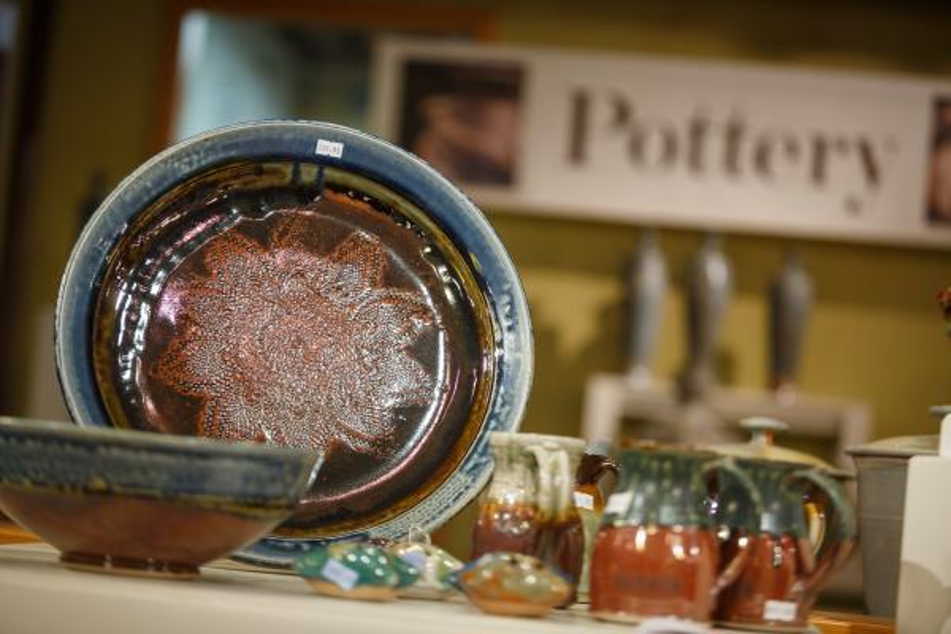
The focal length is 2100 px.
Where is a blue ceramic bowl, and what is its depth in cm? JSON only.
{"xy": [351, 179], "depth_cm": 152.7}
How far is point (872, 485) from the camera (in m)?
1.609
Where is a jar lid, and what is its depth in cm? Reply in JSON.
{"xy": [767, 446], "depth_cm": 144.8}
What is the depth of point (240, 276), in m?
1.522
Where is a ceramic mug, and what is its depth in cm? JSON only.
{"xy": [669, 536], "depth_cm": 128.1}
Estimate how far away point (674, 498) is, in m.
1.295
